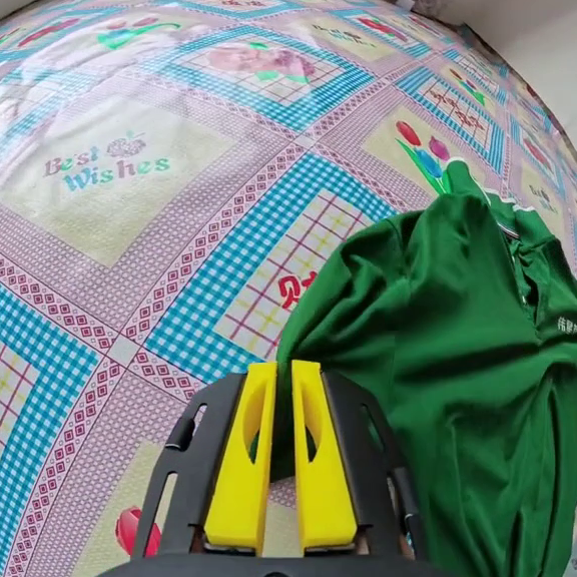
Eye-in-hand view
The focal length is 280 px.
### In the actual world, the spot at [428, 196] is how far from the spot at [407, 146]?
Roughly 9.1 centimeters.

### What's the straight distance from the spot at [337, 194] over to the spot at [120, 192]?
Roughly 21.5 centimeters.

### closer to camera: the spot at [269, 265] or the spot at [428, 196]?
Going with the spot at [269, 265].

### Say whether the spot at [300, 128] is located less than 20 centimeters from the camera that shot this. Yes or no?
no

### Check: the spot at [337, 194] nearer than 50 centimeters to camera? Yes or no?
yes

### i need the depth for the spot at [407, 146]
37.5 centimeters from the camera.

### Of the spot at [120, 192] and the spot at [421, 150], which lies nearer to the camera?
The spot at [120, 192].

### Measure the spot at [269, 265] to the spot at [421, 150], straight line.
Best guess: 31.6 centimeters.

